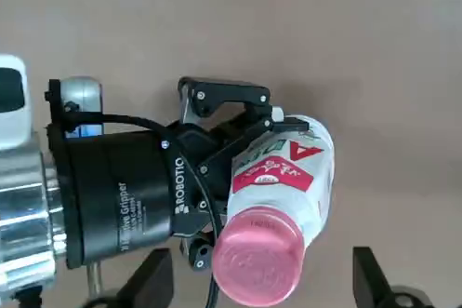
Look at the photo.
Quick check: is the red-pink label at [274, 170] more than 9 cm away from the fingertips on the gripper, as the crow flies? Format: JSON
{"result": false}

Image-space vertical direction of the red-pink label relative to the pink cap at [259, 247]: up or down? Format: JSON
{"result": "up"}

